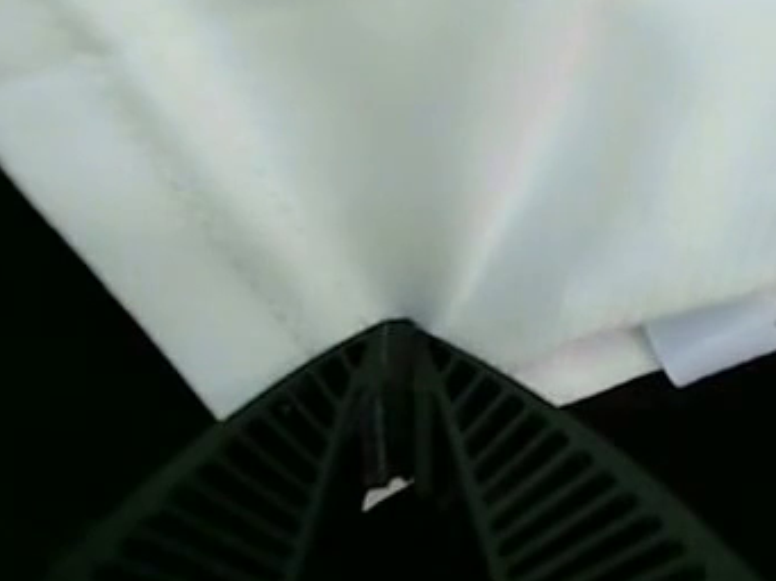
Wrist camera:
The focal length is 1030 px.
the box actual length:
Box not found.
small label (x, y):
(717,342)
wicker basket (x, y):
Not in frame.
